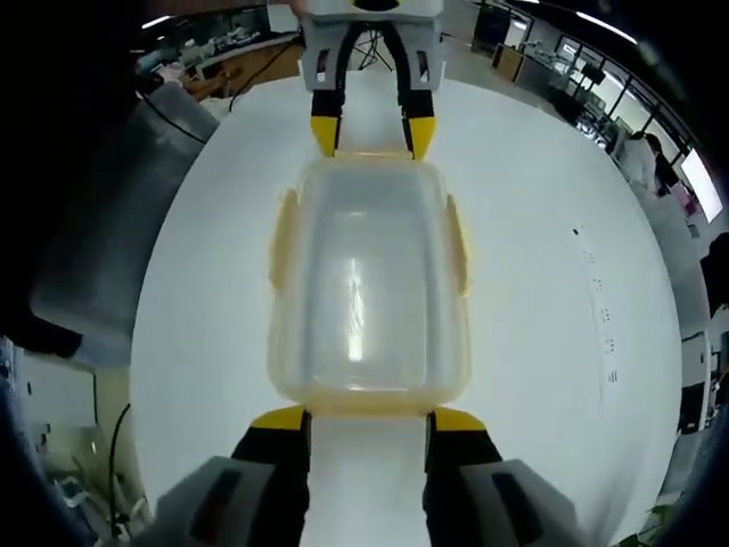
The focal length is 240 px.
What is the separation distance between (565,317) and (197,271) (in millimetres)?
407

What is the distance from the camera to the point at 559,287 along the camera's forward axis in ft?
0.701

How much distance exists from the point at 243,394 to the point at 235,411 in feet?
0.061

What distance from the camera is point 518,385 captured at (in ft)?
0.585

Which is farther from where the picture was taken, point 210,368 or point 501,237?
point 501,237

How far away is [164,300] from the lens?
7.71 inches

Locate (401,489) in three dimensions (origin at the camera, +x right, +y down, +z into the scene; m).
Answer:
(0.029, 0.163, 0.147)

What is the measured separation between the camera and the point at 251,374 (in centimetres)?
17.8

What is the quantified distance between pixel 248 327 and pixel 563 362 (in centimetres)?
31.7

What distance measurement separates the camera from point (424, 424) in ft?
0.552

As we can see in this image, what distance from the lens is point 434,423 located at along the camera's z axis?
89 mm

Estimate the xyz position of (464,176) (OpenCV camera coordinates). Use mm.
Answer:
(125, -149, 263)

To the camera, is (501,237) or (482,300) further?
(501,237)

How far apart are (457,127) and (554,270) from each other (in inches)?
10.81

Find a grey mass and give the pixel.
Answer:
[103,228]

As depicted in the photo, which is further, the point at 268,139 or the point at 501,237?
the point at 268,139

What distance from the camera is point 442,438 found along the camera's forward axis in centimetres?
7.7

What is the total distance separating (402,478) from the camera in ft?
0.497
